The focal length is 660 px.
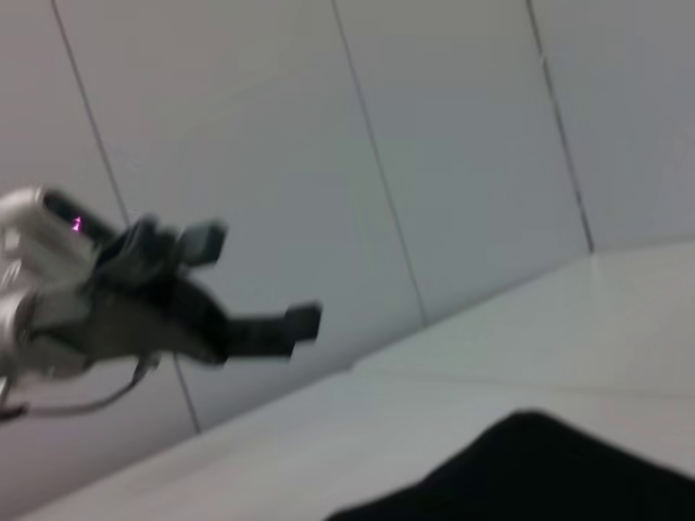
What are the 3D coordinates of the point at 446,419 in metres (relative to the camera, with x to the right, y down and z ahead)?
(0.087, 0.148, 0.618)

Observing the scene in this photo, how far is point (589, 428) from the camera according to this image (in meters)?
0.512

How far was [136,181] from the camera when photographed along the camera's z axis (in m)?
0.841

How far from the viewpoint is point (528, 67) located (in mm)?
1218

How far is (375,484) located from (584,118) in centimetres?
90.1

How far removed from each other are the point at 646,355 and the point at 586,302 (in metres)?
0.282

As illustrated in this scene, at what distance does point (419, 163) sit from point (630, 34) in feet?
1.337

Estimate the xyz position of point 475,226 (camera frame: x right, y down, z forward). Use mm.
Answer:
(210, -62, 1142)

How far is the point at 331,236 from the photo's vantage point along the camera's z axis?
99.1 cm

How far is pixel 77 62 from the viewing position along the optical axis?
813 mm

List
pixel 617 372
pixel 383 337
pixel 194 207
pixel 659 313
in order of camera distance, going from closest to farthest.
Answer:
pixel 617 372 → pixel 659 313 → pixel 194 207 → pixel 383 337

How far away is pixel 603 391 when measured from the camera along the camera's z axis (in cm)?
57.8

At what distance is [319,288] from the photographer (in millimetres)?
977

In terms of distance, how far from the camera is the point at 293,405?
819 mm

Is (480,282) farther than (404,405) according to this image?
Yes

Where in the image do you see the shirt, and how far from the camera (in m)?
(543, 472), 0.455 m

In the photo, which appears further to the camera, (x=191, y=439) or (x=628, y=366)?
(x=191, y=439)

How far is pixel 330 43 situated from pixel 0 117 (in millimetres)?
472
